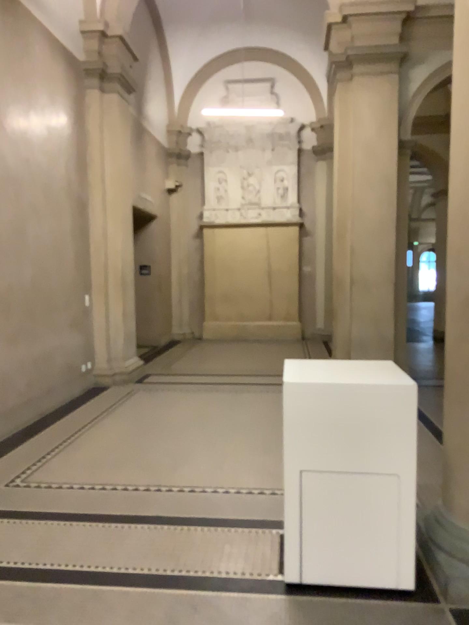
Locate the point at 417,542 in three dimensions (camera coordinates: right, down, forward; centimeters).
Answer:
(92, 116, 259)

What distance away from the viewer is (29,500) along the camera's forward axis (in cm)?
340

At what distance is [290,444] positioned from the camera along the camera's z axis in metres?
2.40

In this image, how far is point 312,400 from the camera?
93.3 inches

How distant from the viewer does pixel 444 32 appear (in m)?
2.63

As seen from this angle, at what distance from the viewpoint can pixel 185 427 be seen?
491 centimetres

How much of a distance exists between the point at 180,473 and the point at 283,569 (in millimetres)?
1401

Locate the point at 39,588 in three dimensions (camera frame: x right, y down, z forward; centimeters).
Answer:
(-93, 131, 244)

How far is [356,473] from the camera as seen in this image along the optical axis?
238 centimetres

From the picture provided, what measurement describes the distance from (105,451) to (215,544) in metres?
1.75

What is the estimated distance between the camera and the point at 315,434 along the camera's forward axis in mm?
2383

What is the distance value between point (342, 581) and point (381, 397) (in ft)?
2.93

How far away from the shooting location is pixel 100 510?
3244 mm

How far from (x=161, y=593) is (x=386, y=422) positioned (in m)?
1.33

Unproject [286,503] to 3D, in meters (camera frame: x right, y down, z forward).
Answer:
(0.24, 0.90, 2.42)

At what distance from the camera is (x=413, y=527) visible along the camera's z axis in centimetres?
238
